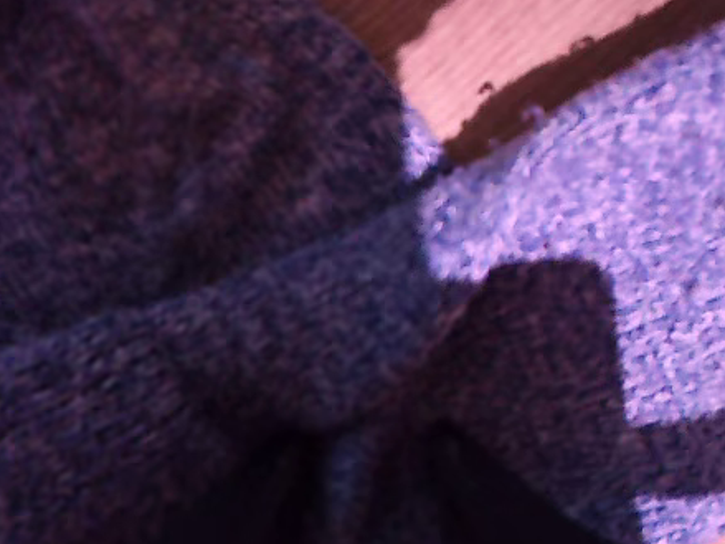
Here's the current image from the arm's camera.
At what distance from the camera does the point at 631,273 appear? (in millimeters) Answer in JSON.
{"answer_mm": 125}
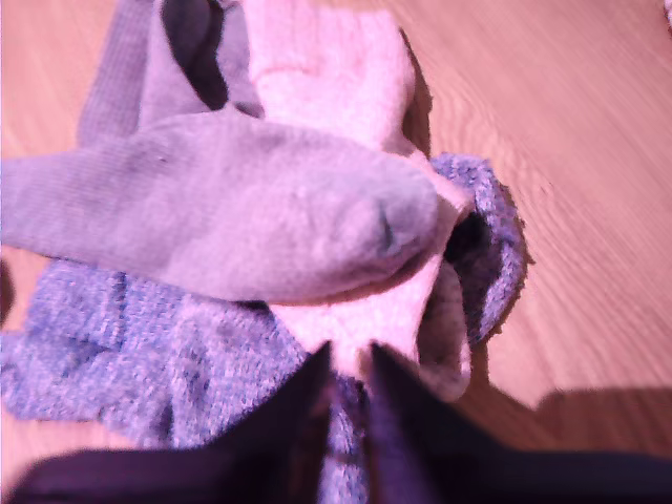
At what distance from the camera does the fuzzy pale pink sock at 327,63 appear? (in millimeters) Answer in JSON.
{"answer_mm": 216}
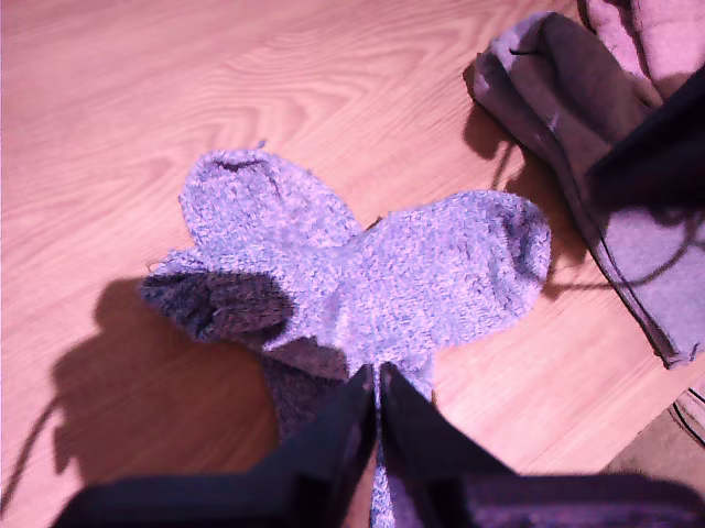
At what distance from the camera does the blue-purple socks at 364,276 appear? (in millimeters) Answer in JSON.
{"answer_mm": 267}
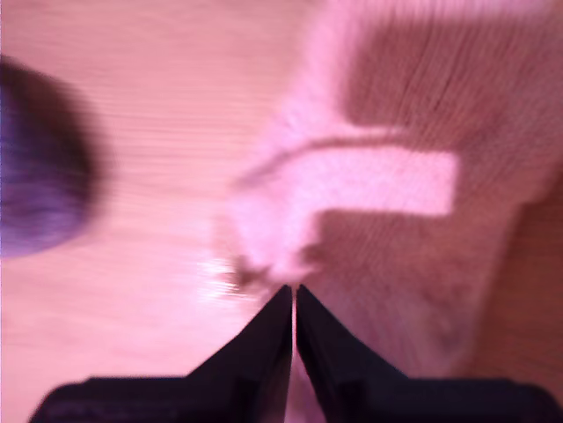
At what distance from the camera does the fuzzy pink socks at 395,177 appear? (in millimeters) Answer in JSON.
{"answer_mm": 173}
